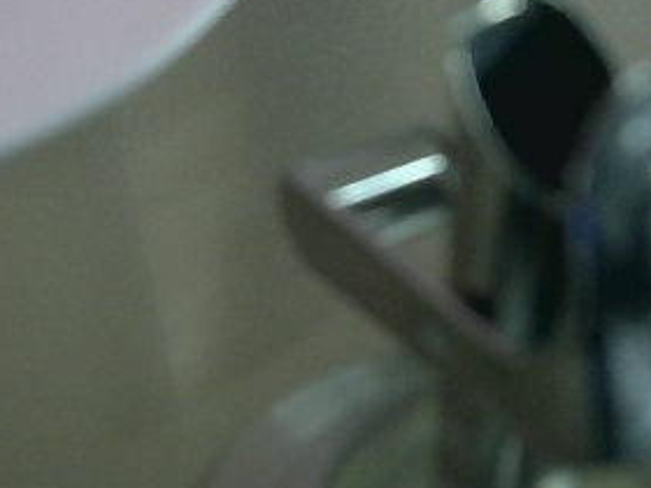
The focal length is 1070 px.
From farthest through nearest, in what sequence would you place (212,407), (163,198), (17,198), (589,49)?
(212,407), (163,198), (17,198), (589,49)

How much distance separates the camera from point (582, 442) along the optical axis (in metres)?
0.113

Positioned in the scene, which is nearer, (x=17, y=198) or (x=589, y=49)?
(x=589, y=49)

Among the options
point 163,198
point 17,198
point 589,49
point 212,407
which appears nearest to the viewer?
point 589,49

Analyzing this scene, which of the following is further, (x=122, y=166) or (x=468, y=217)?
(x=122, y=166)

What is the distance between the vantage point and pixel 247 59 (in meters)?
0.233

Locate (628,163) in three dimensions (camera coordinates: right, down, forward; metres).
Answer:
(0.028, -0.007, 0.100)

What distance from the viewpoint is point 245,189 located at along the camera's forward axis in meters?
0.249

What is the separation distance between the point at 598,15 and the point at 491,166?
20.2 centimetres

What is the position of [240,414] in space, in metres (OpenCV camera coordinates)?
(-0.022, 0.045, 0.281)

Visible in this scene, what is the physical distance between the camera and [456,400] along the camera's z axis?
0.425ft

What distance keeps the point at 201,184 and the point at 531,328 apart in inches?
5.42

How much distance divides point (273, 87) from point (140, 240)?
0.045 metres

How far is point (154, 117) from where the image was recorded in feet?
0.743

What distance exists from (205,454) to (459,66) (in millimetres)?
191

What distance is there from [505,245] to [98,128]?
0.131 m

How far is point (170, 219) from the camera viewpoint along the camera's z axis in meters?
0.241

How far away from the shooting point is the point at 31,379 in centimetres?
23.9

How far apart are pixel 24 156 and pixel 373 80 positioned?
8.6 centimetres

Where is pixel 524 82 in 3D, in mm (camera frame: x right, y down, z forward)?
(21, -17, 113)

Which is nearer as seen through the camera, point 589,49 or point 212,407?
point 589,49

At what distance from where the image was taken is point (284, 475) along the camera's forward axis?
0.520ft

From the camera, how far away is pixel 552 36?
0.111 m
